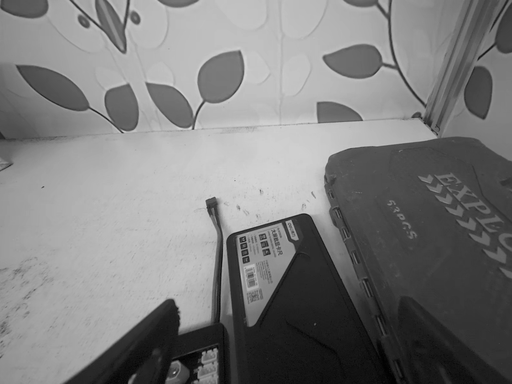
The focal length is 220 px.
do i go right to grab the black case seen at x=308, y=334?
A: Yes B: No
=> A
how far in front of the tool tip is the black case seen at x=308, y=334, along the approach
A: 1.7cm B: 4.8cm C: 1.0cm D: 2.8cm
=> D
